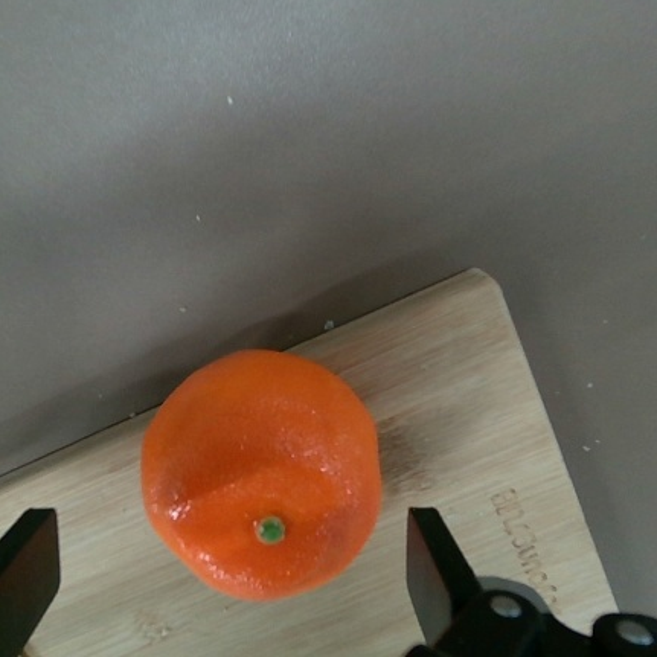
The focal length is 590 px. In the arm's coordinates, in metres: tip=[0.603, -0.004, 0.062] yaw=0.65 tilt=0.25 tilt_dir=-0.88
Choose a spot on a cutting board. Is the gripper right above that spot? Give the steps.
Cutting board: at (438, 366)
Spot straight below the gripper: (234, 521)
Offset right in the picture ≈ 0.071 m
Offset up in the picture ≈ 0.019 m
Picture right, in the arm's axes = (cos(yaw), sin(yaw)) = (cos(0.65), sin(0.65)) = (0.796, 0.605)
Picture up, in the arm's axes = (-sin(yaw), cos(yaw)) = (-0.605, 0.796)
Move = offset right * picture right + offset up * picture up = 0.071 * (0.796, 0.605) + 0.019 * (-0.605, 0.796) = (0.045, 0.058) m
Target = tip + move = (0.603, -0.004) + (0.045, 0.058) = (0.648, 0.054) m
Length of the move = sqrt(0.045^2 + 0.058^2) = 0.073 m
Lined up (within 0.02 m)? 0.073 >= 0.02, so no
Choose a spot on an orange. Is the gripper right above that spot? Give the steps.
Orange: at (261, 480)
Spot straight below the gripper: (234, 521)
Offset right in the picture ≈ 0.008 m
Offset up in the picture ≈ 0.014 m
Picture right, in the arm's axes = (cos(yaw), sin(yaw)) = (cos(0.65), sin(0.65)) = (0.796, 0.605)
Picture up, in the arm's axes = (-sin(yaw), cos(yaw)) = (-0.605, 0.796)
Move = offset right * picture right + offset up * picture up = 0.008 * (0.796, 0.605) + 0.014 * (-0.605, 0.796) = (-0.002, 0.016) m
Target = tip + move = (0.603, -0.004) + (-0.002, 0.016) = (0.601, 0.012) m
Length of the move = sqrt((-0.002)^2 + 0.016^2) = 0.016 m
Lined up (within 0.02 m)? 0.016 < 0.02, so yes
